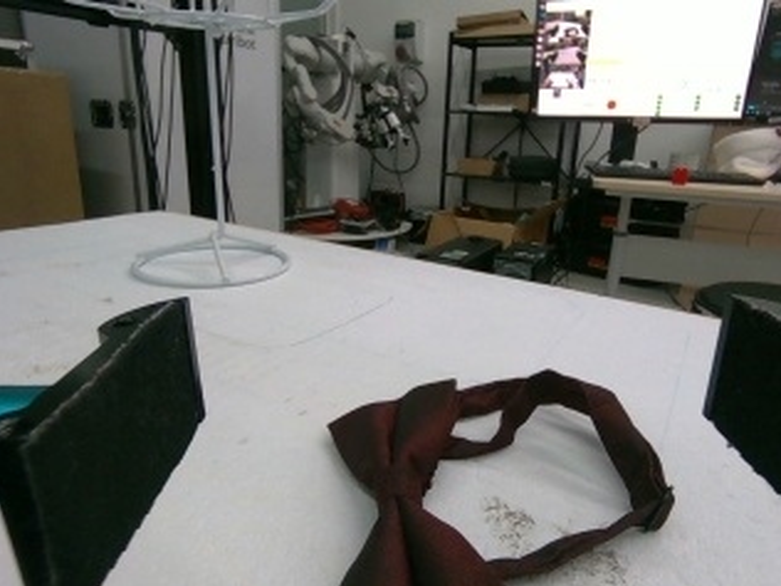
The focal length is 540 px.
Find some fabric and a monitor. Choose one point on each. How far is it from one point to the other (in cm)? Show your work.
Fabric: at (394, 438), depth ≈ 20.9 cm
Monitor: at (636, 58), depth ≈ 158.2 cm
Difference across the image ≈ 104.4 cm
Depth difference = 158.2 - 20.9 = 137.3 cm
Straight-line distance = √(difference across the image² + depth difference²) = √(104.4² + 137.3²) = 172.5 cm
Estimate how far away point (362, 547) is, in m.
0.174
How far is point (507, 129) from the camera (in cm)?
349.2
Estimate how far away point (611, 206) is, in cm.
274.8
